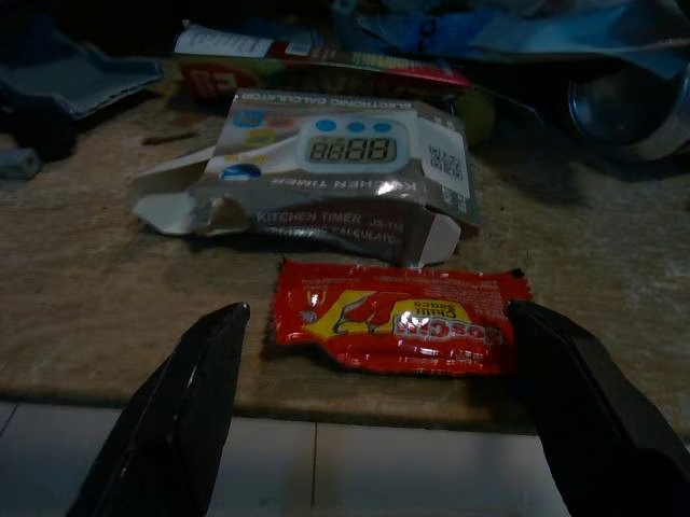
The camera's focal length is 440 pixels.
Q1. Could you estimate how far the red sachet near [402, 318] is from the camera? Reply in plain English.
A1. Approximately 118 mm.

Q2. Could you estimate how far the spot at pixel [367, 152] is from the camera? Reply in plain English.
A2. Approximately 164 mm.

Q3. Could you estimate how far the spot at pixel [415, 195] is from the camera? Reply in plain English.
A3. Approximately 145 mm.

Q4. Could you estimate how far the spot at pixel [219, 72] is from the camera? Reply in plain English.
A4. Approximately 214 mm.

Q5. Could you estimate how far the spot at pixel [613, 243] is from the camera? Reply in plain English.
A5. Approximately 165 mm.

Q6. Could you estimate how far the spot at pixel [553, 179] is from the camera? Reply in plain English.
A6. Approximately 196 mm.

